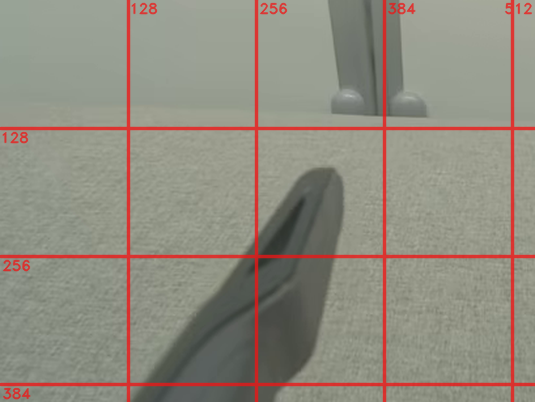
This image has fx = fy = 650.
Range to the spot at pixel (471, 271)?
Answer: 273 millimeters
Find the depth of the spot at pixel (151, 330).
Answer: 280 millimeters
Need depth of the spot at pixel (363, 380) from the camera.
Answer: 241 millimeters
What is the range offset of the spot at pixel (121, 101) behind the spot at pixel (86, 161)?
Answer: 437 millimeters
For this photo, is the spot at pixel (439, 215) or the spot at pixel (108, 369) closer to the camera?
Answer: The spot at pixel (108, 369)
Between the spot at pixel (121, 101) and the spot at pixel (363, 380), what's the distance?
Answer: 660 millimeters
